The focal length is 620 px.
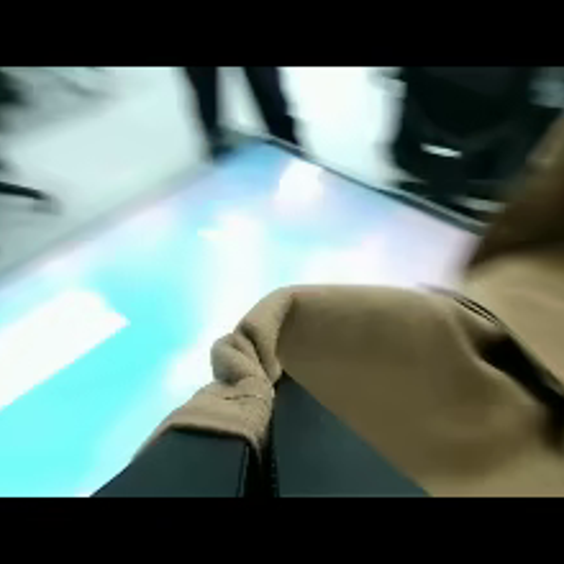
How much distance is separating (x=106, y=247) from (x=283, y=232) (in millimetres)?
332

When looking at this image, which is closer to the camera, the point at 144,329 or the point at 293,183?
the point at 144,329

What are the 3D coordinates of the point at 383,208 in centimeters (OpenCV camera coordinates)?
(20.7, -14.9, 127.0)

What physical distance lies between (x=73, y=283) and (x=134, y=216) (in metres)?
0.216

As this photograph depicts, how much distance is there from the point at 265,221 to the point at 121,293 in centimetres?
33.8

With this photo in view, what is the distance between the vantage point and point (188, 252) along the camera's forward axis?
1120 millimetres

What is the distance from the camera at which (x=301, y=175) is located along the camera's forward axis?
1.350 m

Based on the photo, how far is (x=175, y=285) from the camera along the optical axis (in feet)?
3.423

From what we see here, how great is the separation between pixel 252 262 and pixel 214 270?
2.88 inches

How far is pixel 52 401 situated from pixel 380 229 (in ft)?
2.260

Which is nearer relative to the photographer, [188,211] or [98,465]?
[98,465]

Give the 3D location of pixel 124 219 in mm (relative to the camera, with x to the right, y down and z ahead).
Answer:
(-302, -121, 1173)

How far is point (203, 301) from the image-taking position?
102.3cm

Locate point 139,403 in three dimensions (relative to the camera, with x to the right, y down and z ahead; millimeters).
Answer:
(-199, 170, 852)

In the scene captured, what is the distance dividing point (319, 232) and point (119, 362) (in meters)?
0.477

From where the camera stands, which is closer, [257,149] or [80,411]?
[80,411]

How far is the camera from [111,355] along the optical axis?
2.982 feet

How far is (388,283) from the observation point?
1.093 metres

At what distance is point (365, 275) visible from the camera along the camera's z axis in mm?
1101

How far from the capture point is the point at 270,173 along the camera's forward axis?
1.345 meters

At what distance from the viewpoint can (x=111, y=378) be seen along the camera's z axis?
879 millimetres
